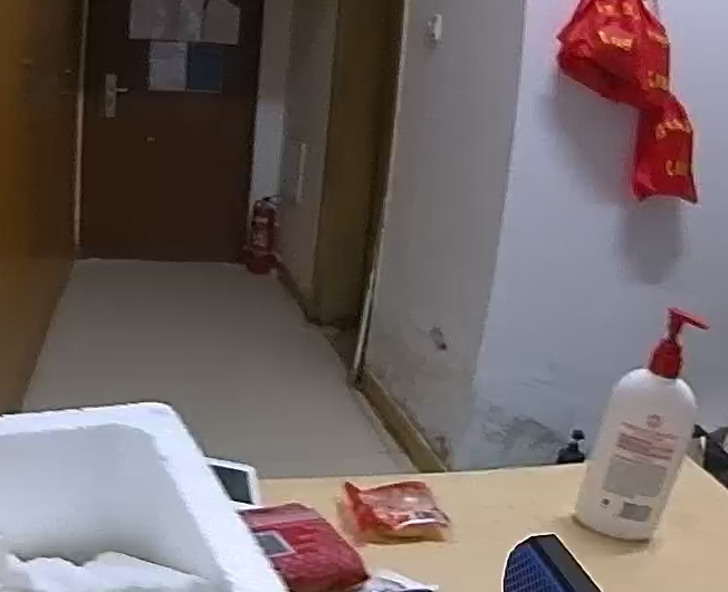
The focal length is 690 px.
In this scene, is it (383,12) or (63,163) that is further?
(63,163)

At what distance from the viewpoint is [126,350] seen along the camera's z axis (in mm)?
2664

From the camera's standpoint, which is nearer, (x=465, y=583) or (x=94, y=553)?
(x=94, y=553)

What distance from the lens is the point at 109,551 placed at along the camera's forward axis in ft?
1.006

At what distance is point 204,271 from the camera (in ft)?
12.883

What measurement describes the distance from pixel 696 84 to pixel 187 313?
2.426 meters

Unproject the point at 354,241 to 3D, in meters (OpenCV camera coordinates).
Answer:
(-0.040, -0.244, 3.124)

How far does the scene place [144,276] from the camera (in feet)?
12.184

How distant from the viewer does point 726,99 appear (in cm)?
182.1

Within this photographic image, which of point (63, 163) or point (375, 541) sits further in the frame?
point (63, 163)

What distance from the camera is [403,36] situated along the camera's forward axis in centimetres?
230.5

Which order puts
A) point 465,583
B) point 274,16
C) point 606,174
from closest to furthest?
1. point 465,583
2. point 606,174
3. point 274,16

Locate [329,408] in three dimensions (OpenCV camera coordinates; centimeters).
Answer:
(-11.8, 40.0, 243.6)

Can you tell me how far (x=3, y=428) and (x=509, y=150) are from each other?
1558mm

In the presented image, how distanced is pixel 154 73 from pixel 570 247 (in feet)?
9.407

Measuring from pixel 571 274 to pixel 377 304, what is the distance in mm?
882

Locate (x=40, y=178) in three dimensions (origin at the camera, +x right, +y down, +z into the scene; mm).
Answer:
(-1188, -459, 2342)

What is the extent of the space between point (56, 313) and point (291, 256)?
4.286 ft

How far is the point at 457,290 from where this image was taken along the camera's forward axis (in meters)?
1.924

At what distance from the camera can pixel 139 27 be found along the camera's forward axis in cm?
362.8

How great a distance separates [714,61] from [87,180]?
3334mm

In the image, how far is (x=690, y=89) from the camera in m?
1.768

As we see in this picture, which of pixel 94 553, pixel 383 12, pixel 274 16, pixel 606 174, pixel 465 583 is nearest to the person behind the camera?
pixel 94 553
